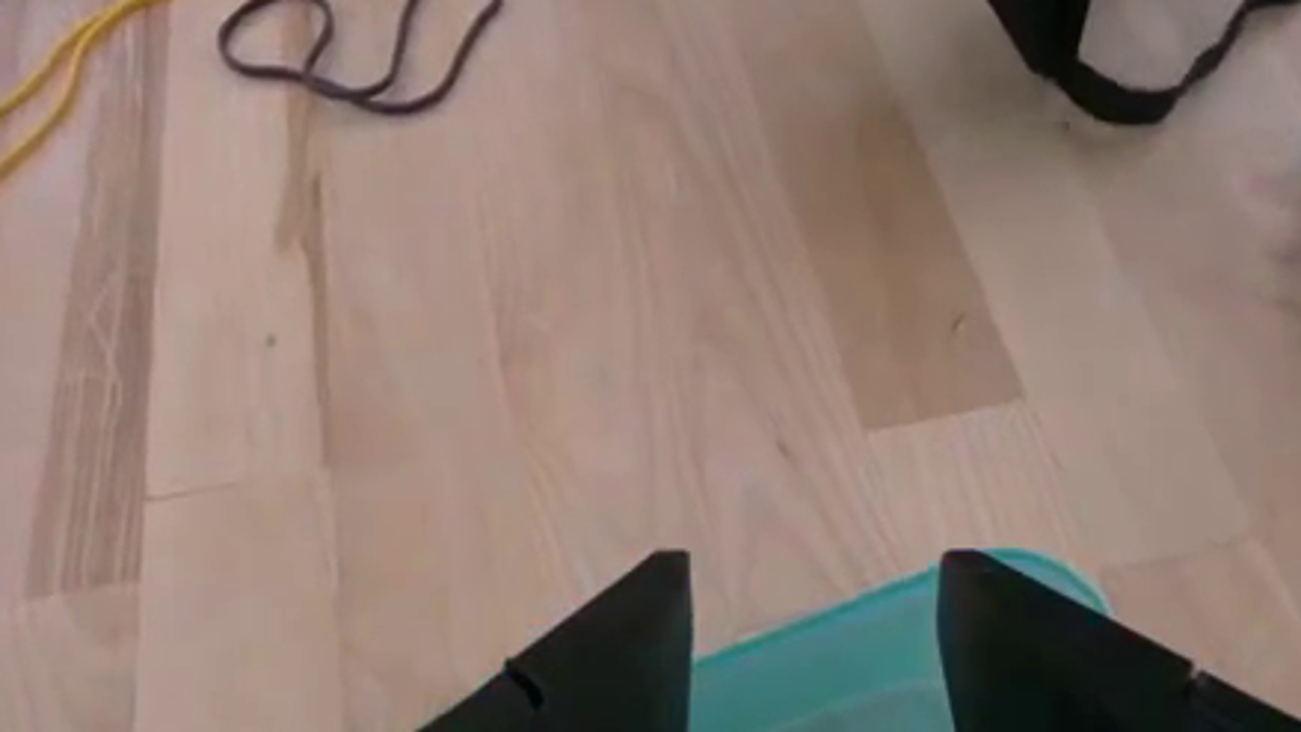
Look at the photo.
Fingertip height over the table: 5.0 inches
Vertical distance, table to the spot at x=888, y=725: 0.0 inches
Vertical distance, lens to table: 9.1 inches
